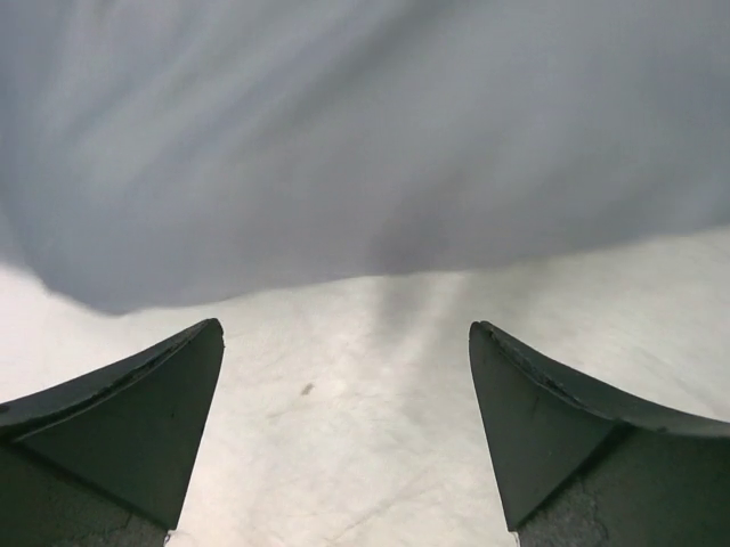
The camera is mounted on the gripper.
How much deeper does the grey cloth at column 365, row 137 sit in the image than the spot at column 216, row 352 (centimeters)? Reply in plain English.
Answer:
That's about 17.8 cm.
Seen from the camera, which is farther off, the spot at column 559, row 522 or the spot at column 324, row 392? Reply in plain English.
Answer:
It would be the spot at column 324, row 392.
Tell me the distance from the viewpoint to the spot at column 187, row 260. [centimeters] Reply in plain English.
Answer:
Depth: 35.2 cm.
